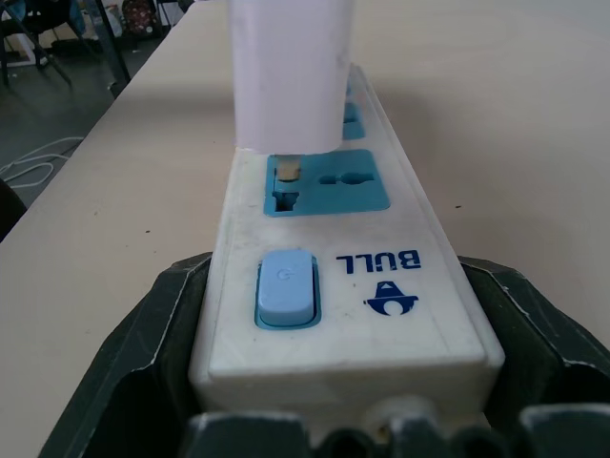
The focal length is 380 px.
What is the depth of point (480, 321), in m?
0.07
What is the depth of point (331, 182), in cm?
10.1
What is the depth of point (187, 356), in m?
0.06
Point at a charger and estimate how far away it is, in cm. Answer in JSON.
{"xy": [291, 71], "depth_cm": 6.4}
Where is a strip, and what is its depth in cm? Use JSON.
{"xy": [328, 287], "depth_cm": 7.3}
